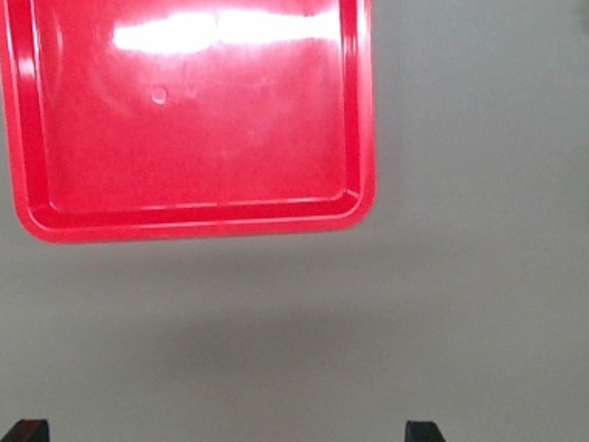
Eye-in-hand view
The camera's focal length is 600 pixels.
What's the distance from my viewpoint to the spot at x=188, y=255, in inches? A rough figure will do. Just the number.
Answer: 23
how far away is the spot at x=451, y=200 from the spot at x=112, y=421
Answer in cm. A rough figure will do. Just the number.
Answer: 41
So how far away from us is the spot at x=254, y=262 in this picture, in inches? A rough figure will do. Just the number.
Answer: 23
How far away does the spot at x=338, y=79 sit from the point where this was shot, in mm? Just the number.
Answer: 561
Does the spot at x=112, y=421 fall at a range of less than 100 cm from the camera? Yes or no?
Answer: yes
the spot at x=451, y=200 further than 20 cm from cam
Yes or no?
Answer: yes
